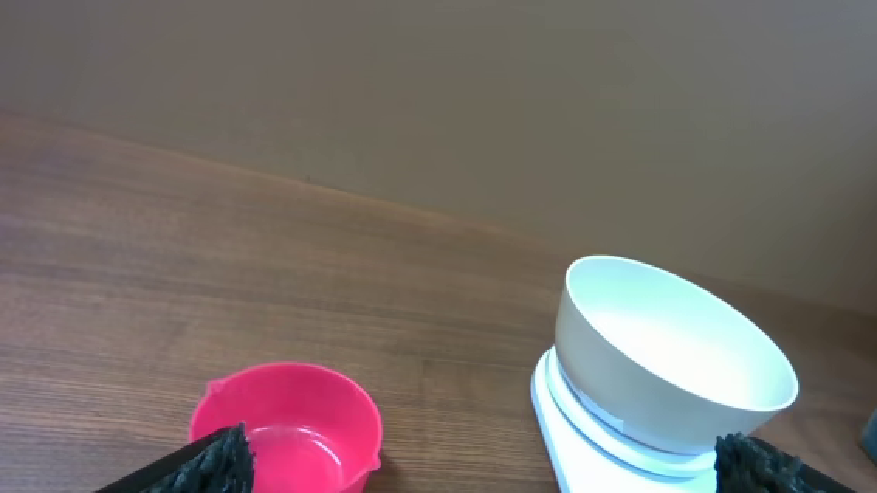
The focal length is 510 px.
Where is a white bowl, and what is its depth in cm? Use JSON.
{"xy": [693, 371], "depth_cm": 41.0}
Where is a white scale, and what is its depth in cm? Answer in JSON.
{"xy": [639, 490], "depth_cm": 31.2}
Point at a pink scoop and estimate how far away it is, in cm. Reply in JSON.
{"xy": [304, 410], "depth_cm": 28.3}
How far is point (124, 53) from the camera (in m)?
0.489
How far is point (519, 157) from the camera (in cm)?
61.2
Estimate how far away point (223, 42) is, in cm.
49.8
